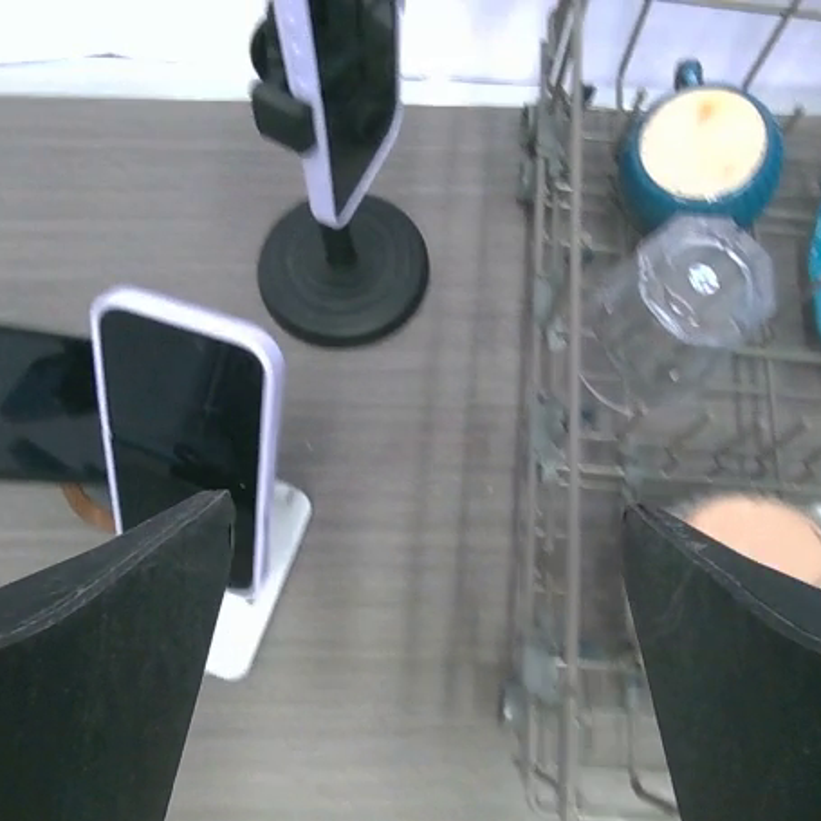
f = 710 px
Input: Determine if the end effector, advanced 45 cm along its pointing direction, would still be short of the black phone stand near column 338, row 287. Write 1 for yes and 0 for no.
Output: 0
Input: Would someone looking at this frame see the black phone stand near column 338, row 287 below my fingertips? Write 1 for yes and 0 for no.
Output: 0
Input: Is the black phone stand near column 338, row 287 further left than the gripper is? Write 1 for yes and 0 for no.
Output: 1
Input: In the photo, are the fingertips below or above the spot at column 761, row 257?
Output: below
